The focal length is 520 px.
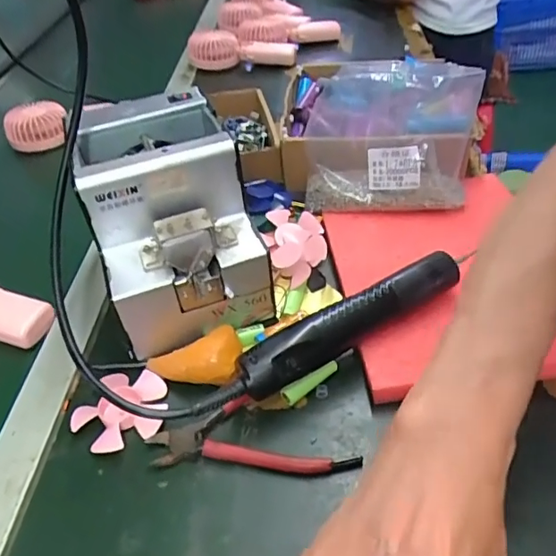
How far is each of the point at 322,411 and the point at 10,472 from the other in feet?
0.750

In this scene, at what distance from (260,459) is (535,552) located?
0.178 metres

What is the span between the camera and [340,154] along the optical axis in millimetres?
554

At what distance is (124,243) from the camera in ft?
1.397

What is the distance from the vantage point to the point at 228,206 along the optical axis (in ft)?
1.449

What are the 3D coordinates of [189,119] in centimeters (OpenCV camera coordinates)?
(-7.9, -14.0, 46.4)

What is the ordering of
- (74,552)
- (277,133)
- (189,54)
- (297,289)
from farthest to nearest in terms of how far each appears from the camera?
(189,54) > (277,133) > (297,289) > (74,552)

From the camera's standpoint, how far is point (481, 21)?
1010mm

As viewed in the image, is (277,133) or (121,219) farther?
(277,133)

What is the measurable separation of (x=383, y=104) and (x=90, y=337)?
368 millimetres

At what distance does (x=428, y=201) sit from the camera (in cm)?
51.6

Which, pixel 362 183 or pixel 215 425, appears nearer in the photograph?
pixel 215 425

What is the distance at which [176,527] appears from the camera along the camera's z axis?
345 millimetres

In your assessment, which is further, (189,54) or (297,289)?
(189,54)

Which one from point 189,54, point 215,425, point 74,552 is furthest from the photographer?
point 189,54

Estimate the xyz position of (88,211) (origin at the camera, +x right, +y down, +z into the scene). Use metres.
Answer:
(-0.144, -0.051, 0.399)

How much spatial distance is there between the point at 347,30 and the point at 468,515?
35.71 inches

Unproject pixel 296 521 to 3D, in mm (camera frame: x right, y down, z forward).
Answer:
(12, 158, 339)

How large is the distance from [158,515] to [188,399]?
95 millimetres

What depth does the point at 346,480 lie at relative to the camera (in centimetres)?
35.4

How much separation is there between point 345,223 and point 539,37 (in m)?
1.777

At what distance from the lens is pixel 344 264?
1.605ft

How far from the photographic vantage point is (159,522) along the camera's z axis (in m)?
0.348
